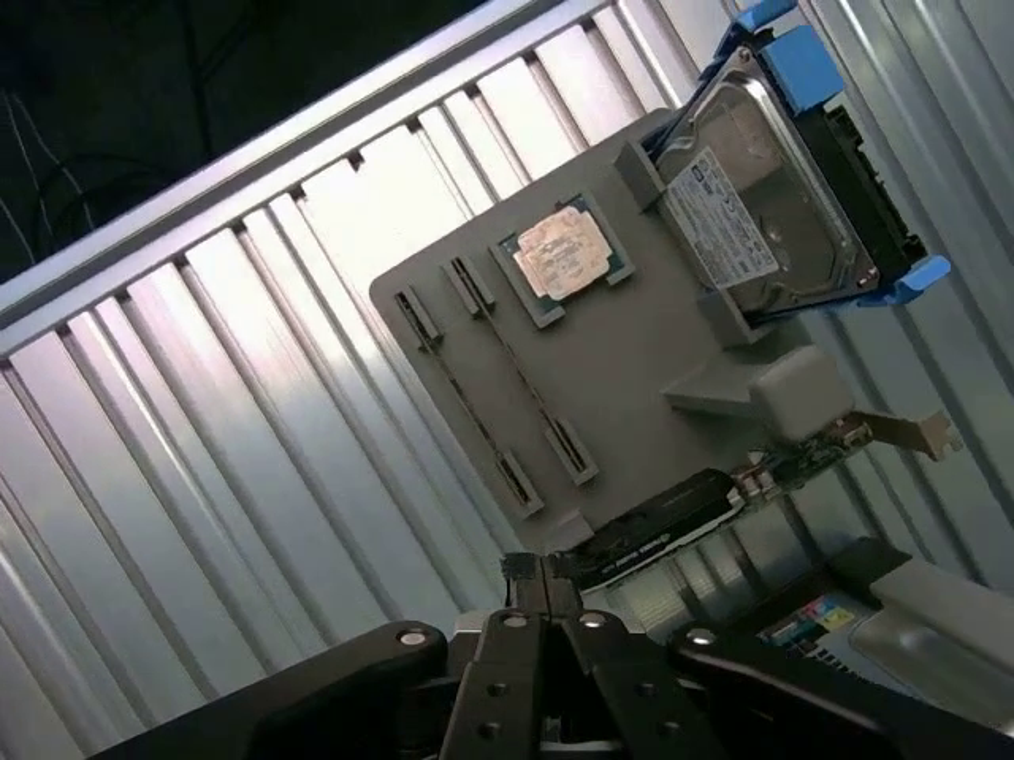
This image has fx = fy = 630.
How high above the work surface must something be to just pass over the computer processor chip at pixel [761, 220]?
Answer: about 0.153 metres
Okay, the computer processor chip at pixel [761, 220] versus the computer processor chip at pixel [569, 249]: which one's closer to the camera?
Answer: the computer processor chip at pixel [761, 220]
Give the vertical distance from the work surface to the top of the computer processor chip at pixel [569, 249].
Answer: about 0.024 metres
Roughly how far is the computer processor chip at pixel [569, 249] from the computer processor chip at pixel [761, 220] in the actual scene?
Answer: about 0.113 metres
